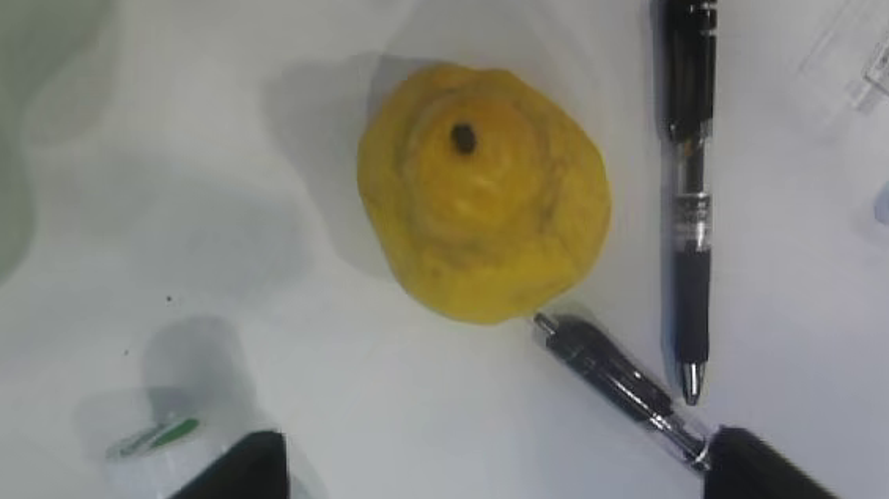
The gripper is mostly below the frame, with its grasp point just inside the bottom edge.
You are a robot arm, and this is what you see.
(1) Which one are the fingertips closer to: the bottle at column 148, row 465 or the yellow pear at column 485, row 188? Return JSON.
Solution: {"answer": "yellow pear"}
